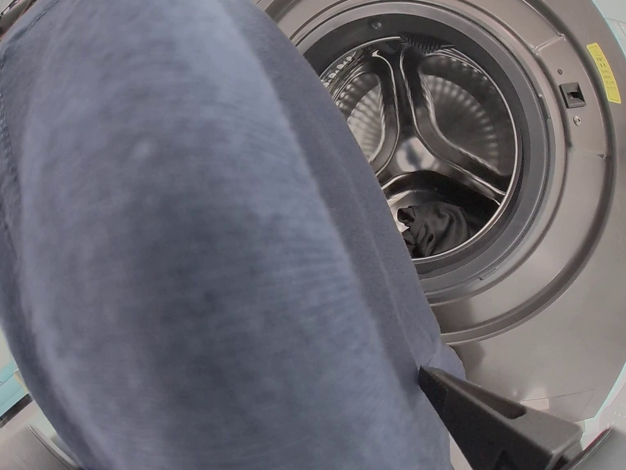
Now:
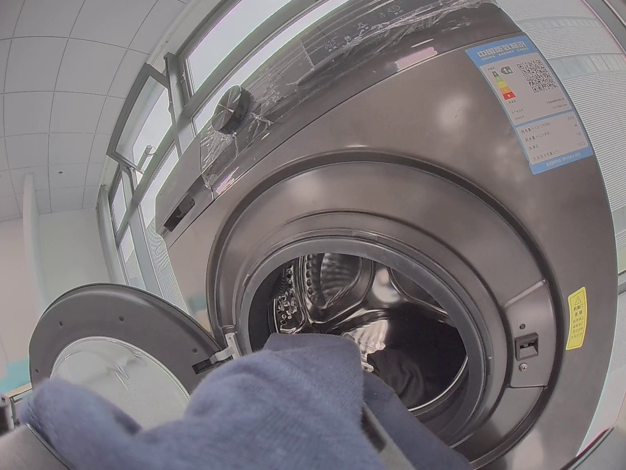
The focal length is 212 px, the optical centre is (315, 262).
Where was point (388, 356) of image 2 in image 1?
[421, 207]
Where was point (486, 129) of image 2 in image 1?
out of view
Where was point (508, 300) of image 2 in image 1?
[537, 46]
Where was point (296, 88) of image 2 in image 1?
out of view
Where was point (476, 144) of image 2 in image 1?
out of view
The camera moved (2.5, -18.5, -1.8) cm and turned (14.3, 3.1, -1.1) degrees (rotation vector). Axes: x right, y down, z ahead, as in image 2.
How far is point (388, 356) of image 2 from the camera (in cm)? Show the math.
Match in image 1: (421, 207)
Lens distortion: too large to triangulate
Estimated depth ~ 37.4 cm
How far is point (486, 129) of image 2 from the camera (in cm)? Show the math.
Match in image 1: out of view, so can't triangulate
Estimated depth ~ 11.3 cm
